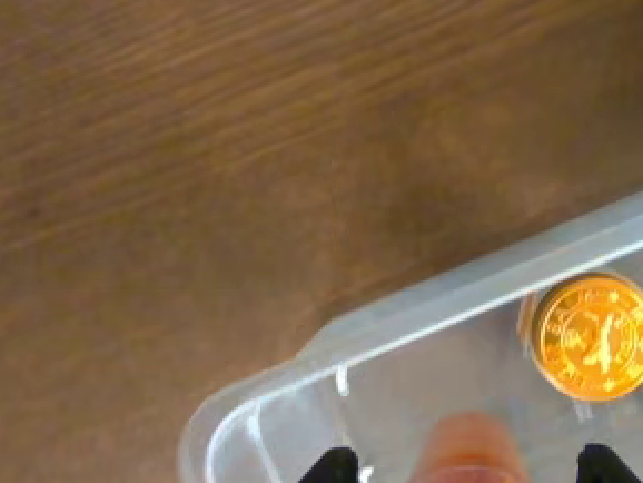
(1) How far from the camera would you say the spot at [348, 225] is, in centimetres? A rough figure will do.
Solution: 28 centimetres.
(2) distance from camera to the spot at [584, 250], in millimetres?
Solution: 172 millimetres.
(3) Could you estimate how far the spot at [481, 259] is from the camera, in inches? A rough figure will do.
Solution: 11 inches.
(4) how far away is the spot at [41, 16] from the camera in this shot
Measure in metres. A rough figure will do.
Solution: 0.29 metres.
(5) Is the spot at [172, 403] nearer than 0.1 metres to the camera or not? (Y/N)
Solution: N.
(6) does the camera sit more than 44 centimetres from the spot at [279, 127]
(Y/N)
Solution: N.
